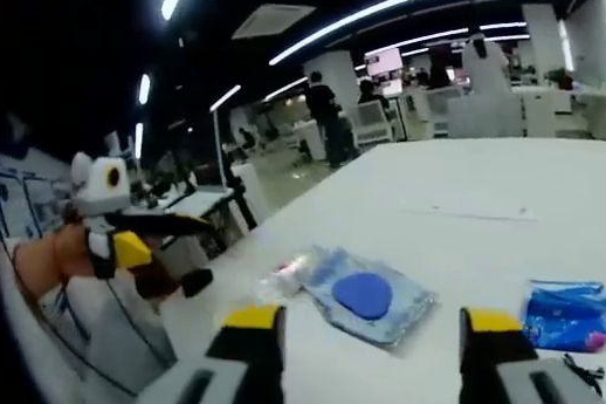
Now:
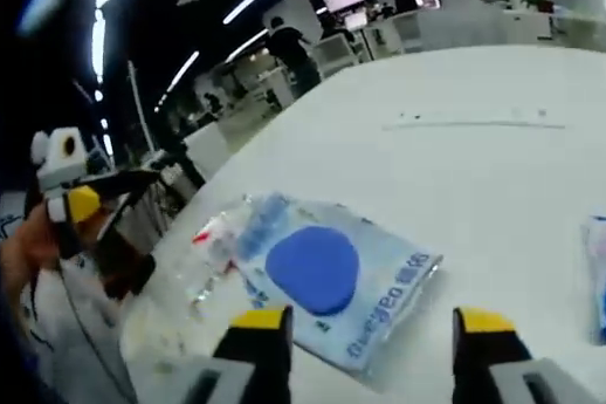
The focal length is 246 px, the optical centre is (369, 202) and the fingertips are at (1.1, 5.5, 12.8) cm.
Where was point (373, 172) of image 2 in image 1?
[403, 243]
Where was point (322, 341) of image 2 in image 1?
[369, 331]
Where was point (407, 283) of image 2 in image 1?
[418, 304]
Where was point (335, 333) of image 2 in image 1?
[377, 327]
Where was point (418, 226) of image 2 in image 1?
[430, 277]
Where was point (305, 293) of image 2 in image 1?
[359, 307]
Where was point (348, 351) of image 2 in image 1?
[385, 335]
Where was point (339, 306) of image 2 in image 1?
[380, 315]
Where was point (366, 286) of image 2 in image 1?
[396, 305]
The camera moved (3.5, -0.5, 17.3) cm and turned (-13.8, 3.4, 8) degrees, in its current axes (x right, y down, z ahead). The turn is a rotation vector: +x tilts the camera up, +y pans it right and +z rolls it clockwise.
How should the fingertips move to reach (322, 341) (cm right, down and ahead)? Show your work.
In image 1: (369, 331)
Lens distortion: large, but it mostly cancels out here
Without the rotation = (369, 331) rotated by (13.8, -3.4, -8) degrees = (367, 263)
Shift in y = 263 - 341 = -78 px
Pixels from centre = 263 - 202 = 61 px
Depth = (focal length · move down - pixels from centre · move ahead) / shift = (246 · (-0.5) - 61 · 17.3) / (-78) = (-123 - 1055.3) / (-78) = -1178.3 / (-78) = 15.1 cm
Right of the camera ≈ -3.3 cm
Down from the camera ≈ 9.7 cm
From the fingertips = (right, down, depth) - fingertips = (-3.3, 9.7, 15.1) - (1.1, 5.5, 12.8) = (-4.4, 4.2, 2.3) cm
Is that point where the fingertips would close? no
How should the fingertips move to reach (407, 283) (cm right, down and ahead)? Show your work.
In image 1: (418, 304)
Lens distortion: too large to triangulate
Depth by eye ≈ 16.1 cm
Right of the camera ≈ 2.6 cm
Down from the camera ≈ 5.6 cm
From the fingertips = (right, down, depth) - fingertips = (2.6, 5.6, 16.1) - (1.1, 5.5, 12.8) = (1.5, 0.1, 3.3) cm
Is that point where the fingertips would close? no
